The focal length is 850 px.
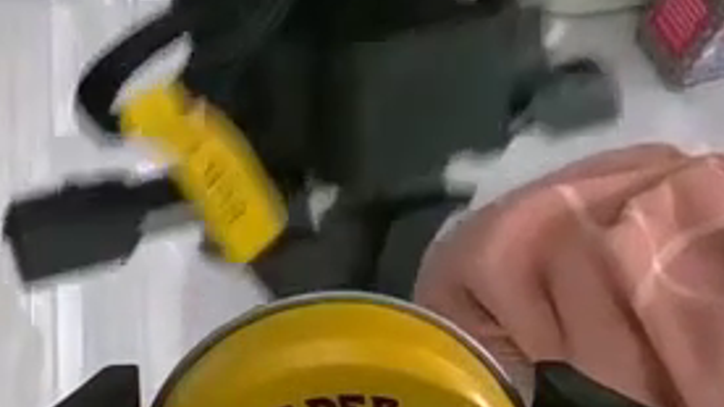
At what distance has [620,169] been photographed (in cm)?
42.7

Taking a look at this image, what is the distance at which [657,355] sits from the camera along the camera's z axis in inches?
13.55

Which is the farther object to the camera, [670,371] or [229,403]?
[670,371]

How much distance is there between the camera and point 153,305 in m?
0.382

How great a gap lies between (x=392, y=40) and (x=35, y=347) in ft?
0.850

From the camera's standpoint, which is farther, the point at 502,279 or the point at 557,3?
the point at 557,3

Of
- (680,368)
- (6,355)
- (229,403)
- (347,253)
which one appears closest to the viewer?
(229,403)

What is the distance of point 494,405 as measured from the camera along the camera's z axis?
0.299 ft

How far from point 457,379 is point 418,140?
0.340 feet

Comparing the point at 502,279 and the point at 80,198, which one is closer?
the point at 80,198

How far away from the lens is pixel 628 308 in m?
0.353

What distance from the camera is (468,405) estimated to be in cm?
9.0

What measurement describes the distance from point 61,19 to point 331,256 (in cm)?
29.4

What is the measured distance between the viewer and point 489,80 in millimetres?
193

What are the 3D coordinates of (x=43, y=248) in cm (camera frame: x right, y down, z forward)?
(-7.9, 1.1, 20.1)

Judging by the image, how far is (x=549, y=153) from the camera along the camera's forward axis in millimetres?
454

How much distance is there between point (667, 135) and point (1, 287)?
1.138ft

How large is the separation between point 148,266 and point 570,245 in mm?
190

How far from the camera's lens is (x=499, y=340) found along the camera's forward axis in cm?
37.1

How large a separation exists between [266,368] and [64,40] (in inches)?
16.02

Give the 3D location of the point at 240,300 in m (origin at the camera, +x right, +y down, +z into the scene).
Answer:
(-0.057, 0.045, 0.388)

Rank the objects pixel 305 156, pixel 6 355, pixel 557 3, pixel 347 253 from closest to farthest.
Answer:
pixel 305 156 < pixel 347 253 < pixel 6 355 < pixel 557 3

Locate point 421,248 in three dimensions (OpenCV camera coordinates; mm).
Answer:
(16, 13, 251)
